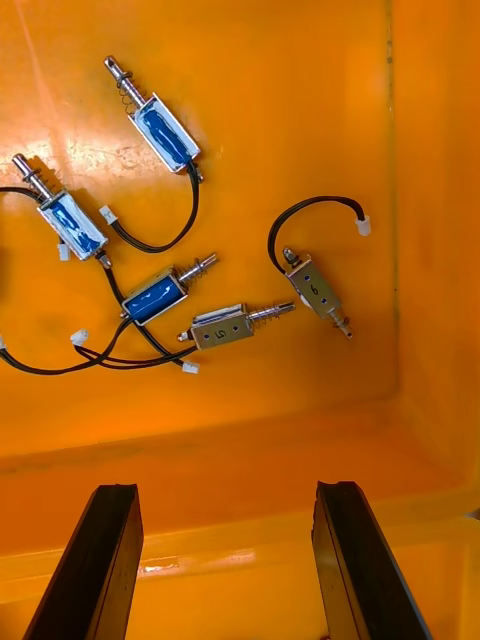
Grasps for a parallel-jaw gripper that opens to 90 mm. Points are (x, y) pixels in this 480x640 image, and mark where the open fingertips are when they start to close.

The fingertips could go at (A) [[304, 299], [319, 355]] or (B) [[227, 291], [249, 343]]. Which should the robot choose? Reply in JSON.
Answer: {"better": "B", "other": "slips"}

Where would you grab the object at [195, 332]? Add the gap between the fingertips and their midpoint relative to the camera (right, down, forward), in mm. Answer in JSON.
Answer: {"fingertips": [[233, 285], [253, 347]], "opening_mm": 36, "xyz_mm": [7, 4, 205]}

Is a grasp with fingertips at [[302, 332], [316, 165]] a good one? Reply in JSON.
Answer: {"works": true}

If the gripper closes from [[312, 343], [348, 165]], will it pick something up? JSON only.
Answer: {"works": true}

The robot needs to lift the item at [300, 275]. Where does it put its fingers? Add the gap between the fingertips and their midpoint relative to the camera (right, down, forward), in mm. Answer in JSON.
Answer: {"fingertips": [[244, 271], [354, 269]], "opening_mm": 55, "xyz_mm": [34, -20, 195]}

